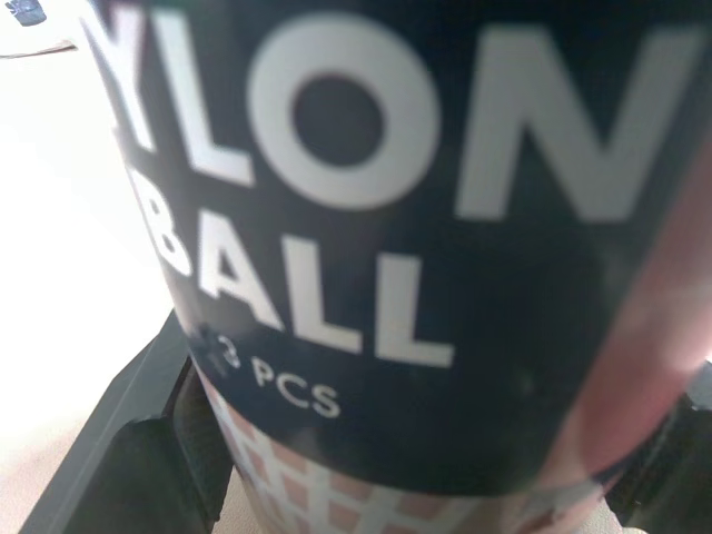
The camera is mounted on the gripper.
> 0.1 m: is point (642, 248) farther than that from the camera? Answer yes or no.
no
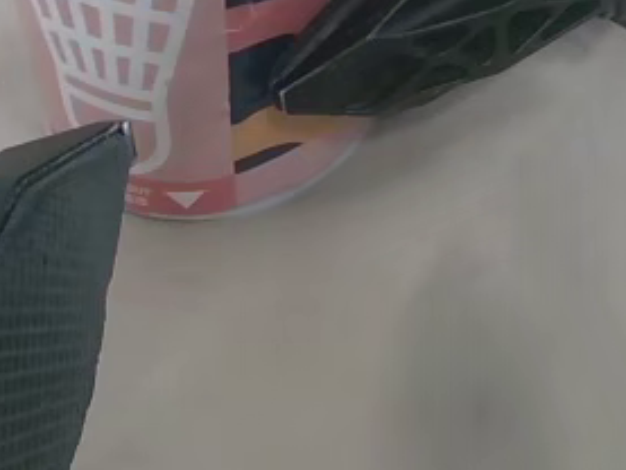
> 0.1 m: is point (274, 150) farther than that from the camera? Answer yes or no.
yes
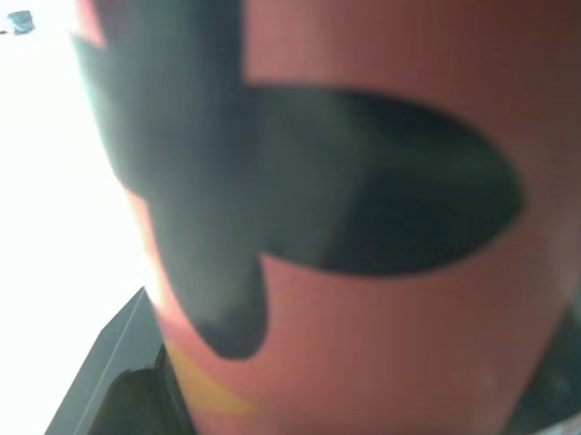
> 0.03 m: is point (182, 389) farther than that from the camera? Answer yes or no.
yes
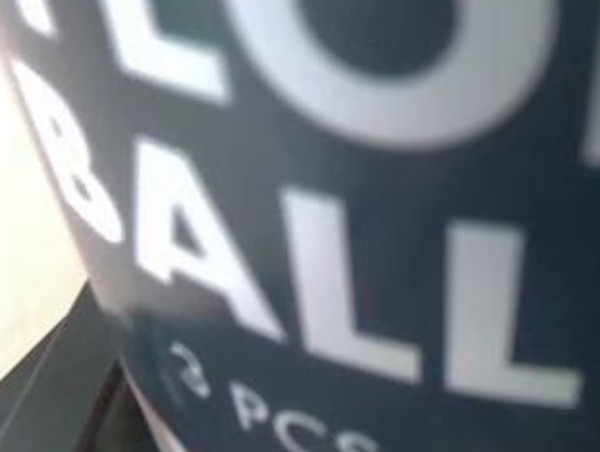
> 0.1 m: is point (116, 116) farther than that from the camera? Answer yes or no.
no
